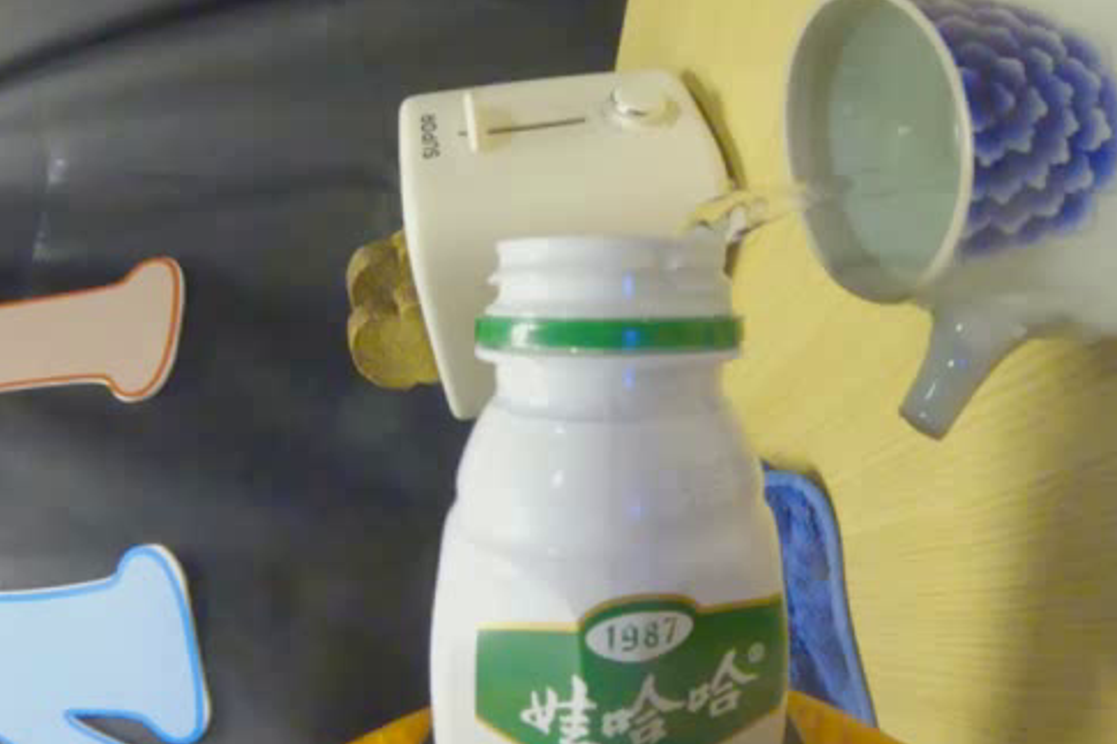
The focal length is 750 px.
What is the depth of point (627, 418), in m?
0.10
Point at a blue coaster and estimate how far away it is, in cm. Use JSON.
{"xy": [811, 586], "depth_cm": 33.2}
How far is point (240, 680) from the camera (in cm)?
43.1
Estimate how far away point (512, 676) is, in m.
0.09
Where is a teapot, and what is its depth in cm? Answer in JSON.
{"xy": [1012, 148], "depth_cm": 9.4}
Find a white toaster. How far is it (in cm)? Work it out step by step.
Position in the image: (551, 171)
Opposite edges: (410, 266), (728, 179)
Apparent size = sqrt((728 - 410)^2 + (266 - 179)^2) = 330 px
Real size: about 16.4 cm
Depth = focal length * real size / apparent size = 750 * 16.4 / 330 = 37.3 cm
